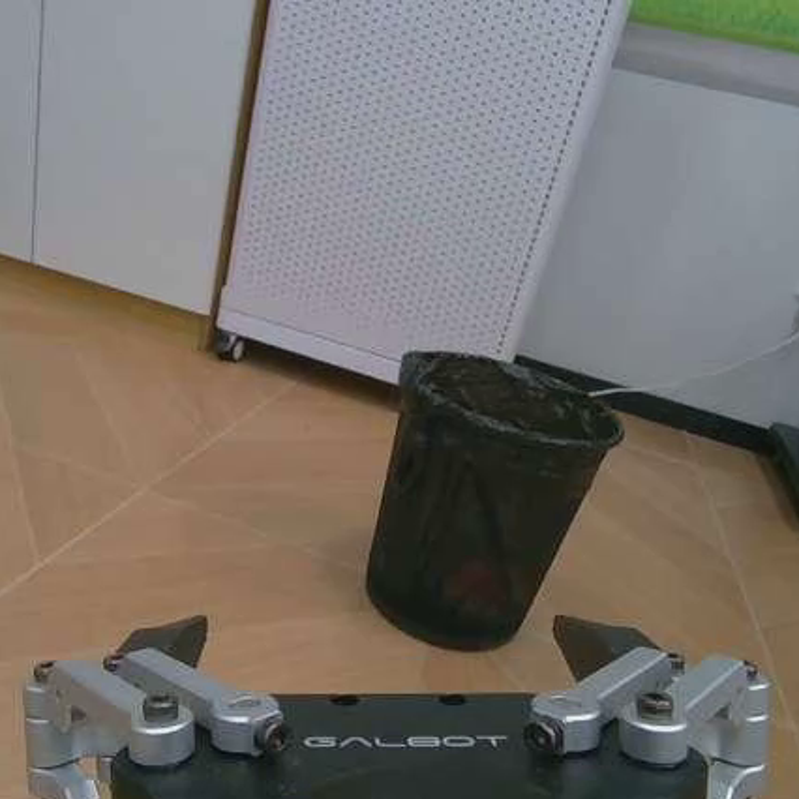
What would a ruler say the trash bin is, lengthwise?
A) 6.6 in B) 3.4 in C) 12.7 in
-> C
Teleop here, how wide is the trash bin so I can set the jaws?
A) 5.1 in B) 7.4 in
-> B
